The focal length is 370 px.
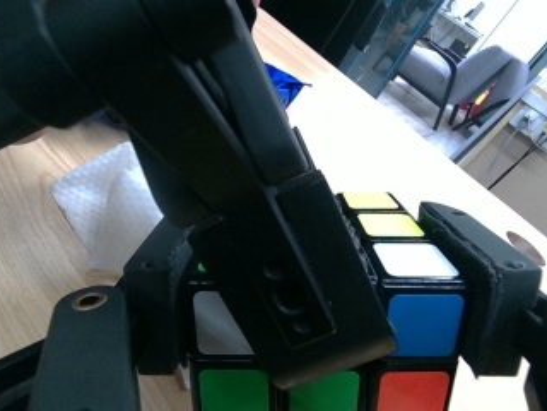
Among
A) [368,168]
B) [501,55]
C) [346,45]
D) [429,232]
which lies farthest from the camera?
[501,55]

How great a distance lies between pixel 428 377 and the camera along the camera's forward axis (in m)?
0.074

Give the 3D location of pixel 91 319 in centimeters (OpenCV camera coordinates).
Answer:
(-3.0, 1.8, 6.1)

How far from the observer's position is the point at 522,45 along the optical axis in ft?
11.715

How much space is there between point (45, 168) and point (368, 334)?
7.23 inches

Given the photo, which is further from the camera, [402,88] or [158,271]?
[402,88]

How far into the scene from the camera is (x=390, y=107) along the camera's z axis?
304.3 cm

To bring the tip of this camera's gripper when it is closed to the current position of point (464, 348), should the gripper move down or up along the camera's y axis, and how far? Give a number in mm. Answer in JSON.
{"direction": "down", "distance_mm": 23}

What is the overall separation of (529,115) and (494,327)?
1595 millimetres

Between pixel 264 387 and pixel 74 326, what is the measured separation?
3.7cm

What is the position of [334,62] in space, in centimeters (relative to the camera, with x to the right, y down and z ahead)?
(24.1, -56.4, 145.9)

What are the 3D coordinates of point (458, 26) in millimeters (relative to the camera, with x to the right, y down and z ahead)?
(1820, -1753, 3572)

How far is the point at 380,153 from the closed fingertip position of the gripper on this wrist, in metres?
0.317

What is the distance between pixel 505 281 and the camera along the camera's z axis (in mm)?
66

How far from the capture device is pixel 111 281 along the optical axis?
0.528 ft

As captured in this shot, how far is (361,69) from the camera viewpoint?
1753mm

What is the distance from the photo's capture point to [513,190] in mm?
1402

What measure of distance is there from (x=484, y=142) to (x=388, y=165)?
1.309 metres

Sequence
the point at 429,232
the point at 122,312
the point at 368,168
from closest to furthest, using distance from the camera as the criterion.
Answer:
the point at 122,312 → the point at 429,232 → the point at 368,168

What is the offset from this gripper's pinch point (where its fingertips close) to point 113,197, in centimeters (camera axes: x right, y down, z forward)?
(-8.2, -1.0, 5.3)

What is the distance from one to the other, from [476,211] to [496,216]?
0.132ft

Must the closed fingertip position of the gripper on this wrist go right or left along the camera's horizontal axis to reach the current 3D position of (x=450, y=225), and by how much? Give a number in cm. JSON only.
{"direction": "right", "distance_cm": 2.8}

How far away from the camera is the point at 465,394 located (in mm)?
205

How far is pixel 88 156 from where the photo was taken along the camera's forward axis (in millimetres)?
208

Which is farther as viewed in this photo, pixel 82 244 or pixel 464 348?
pixel 82 244

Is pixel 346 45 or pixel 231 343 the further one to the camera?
pixel 346 45
